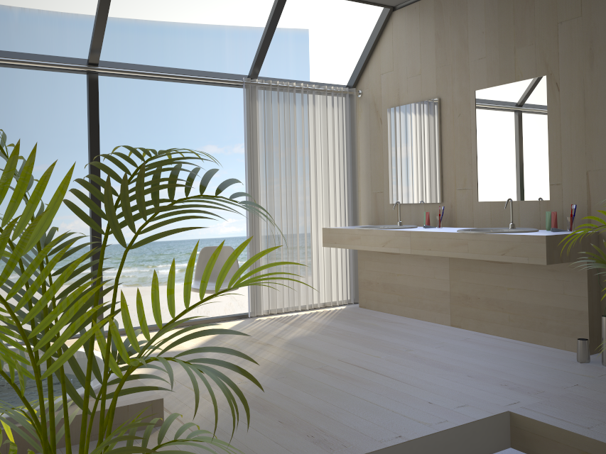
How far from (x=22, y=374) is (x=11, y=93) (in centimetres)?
1442

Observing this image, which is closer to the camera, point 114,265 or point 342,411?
point 342,411

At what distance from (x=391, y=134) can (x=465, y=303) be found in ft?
5.59

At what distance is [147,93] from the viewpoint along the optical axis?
596 inches

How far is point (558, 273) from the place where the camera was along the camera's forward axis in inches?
162

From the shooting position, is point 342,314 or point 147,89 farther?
point 147,89

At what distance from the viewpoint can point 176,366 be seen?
4.00m

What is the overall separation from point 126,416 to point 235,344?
1.75 metres

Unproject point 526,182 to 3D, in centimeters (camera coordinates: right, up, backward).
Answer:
(160, 32, -446)

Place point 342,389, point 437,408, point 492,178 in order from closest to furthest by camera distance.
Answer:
point 437,408 → point 342,389 → point 492,178

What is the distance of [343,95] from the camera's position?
5.99 m

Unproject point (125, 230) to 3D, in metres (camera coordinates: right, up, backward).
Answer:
(-4.21, -0.09, -15.06)

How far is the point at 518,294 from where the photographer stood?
4.40 m

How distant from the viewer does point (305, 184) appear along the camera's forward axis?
5.77 m

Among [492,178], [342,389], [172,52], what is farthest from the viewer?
[172,52]

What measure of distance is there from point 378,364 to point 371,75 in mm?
3045

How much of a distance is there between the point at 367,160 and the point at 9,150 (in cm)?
1068

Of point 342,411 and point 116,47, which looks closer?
point 342,411

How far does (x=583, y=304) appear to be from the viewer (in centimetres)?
397

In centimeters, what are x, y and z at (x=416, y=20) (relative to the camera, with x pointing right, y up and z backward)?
(98, 179, -533)

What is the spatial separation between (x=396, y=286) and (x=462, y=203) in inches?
39.2

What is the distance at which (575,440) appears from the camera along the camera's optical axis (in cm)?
268

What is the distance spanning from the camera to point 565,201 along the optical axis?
4185 mm
